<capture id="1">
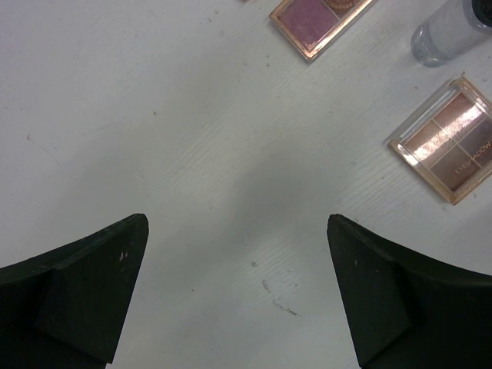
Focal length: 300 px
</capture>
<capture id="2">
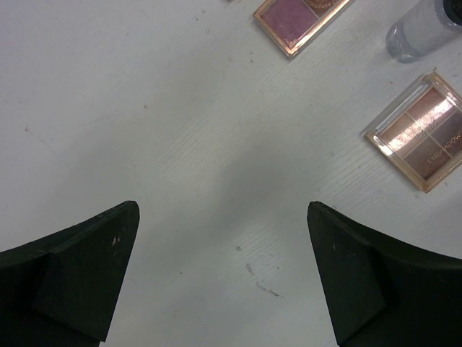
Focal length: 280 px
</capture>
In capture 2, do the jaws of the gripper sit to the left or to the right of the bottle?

left

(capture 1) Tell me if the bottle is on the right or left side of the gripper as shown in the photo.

right

